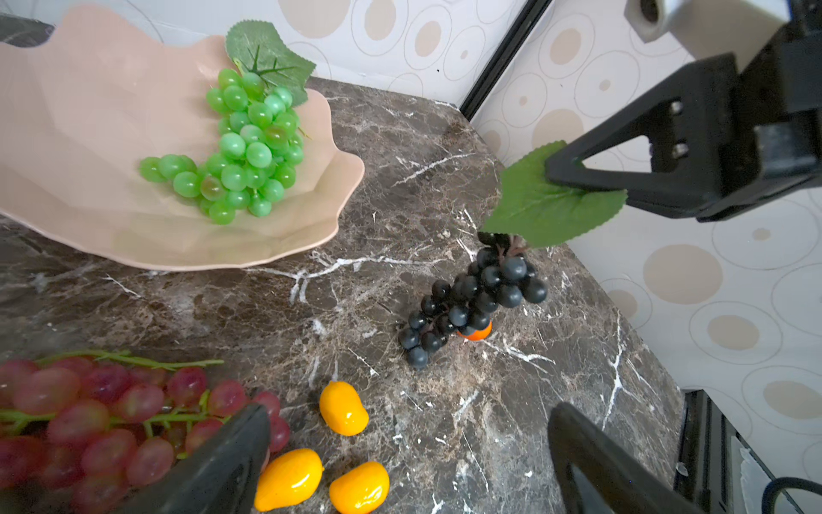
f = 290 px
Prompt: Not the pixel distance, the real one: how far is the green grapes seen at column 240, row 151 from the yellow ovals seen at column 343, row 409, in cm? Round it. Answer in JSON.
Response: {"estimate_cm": 20}

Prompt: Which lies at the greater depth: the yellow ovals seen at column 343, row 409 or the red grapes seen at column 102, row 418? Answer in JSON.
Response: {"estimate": "yellow ovals"}

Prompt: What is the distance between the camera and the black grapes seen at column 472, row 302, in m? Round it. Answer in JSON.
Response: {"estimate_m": 0.24}

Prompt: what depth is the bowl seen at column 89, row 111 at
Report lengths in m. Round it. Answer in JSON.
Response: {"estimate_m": 0.22}

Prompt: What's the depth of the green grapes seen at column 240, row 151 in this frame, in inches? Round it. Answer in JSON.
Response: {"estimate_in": 9}

